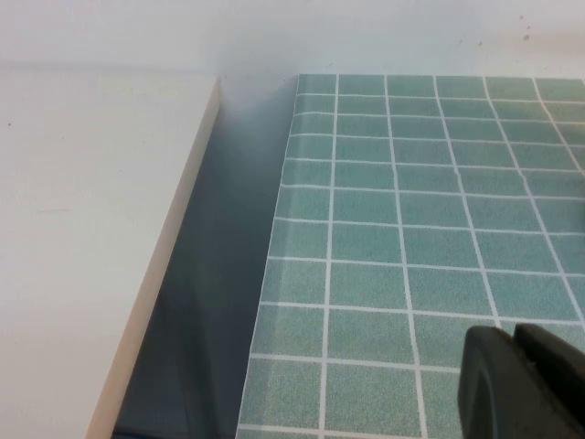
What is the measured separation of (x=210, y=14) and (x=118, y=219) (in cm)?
26.8

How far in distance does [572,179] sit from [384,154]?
0.493ft

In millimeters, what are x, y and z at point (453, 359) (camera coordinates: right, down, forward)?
(91, 74, 307)

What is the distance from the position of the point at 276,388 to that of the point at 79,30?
0.474 meters

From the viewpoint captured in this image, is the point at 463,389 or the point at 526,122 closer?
the point at 463,389

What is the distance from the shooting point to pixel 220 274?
785mm

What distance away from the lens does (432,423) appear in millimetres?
276

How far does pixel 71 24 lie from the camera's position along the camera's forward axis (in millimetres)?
589

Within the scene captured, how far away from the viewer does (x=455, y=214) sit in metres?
0.411

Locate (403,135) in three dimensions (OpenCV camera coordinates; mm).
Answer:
(104, -83, 503)

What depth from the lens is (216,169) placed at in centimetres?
68.1

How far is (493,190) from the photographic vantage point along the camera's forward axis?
0.435 meters

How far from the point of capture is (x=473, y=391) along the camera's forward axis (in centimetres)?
10.4

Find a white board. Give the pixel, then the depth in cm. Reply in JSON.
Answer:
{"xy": [83, 230], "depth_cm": 40.3}

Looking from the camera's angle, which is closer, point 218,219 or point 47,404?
point 47,404

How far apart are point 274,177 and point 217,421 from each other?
520mm

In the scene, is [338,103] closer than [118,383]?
No

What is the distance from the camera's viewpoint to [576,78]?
58.7cm
